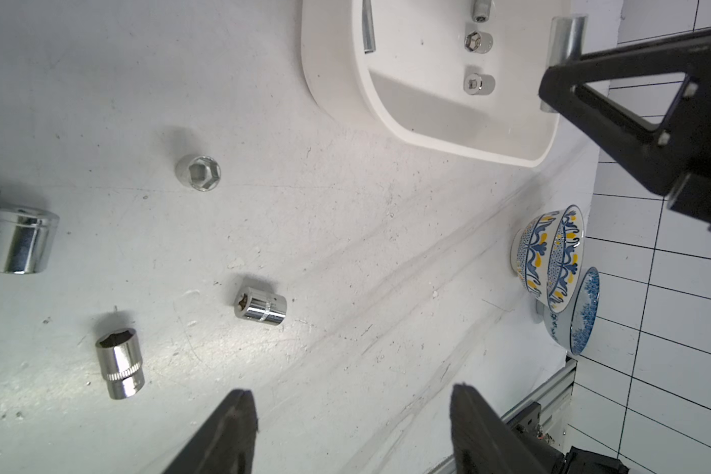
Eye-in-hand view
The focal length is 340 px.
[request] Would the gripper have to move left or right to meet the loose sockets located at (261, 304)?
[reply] Left
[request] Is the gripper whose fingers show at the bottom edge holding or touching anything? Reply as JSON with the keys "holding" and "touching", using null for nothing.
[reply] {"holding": null, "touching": null}
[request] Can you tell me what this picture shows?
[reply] A robot's gripper is over a white marbled surface with shiny metal sockets scattered on it, near a white tray holding more metal pieces, another black gripper with a metal cylinder, and some patterned bowls by a tiled wall.
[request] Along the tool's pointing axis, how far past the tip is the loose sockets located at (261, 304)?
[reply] 8.7 cm
